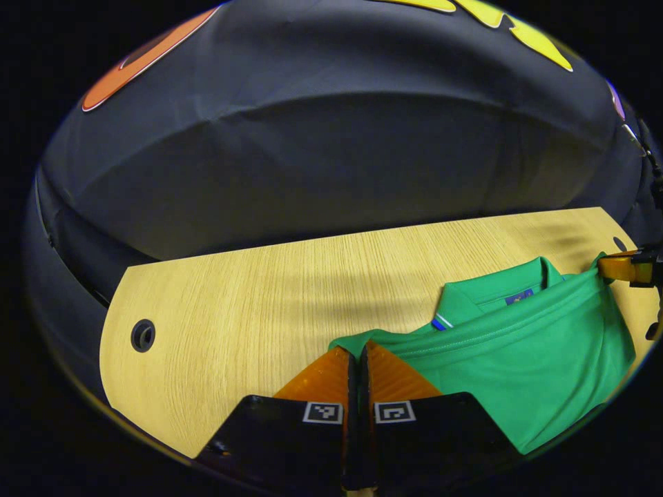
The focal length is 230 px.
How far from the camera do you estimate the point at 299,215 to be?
233mm

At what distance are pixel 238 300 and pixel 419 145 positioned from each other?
0.27m

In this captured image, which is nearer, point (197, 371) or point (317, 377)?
point (317, 377)

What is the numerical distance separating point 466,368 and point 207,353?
25.3 cm

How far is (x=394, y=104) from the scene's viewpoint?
0.487ft

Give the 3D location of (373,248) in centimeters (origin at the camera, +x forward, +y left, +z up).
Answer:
(27.4, -5.2, 0.0)

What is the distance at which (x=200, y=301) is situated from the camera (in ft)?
0.78

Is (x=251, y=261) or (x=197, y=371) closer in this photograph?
(x=197, y=371)

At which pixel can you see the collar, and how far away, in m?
(472, 304), 0.183 m

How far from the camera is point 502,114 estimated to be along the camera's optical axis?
13.7cm

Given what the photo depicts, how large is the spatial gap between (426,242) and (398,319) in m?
0.13

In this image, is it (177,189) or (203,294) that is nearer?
(177,189)

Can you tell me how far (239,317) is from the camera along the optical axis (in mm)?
217

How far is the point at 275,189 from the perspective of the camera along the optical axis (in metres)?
0.21

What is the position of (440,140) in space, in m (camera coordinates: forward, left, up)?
(0.172, -0.102, 0.121)

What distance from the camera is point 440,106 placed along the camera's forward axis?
145 mm

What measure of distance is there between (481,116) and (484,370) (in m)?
0.28

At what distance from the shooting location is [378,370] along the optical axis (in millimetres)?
99
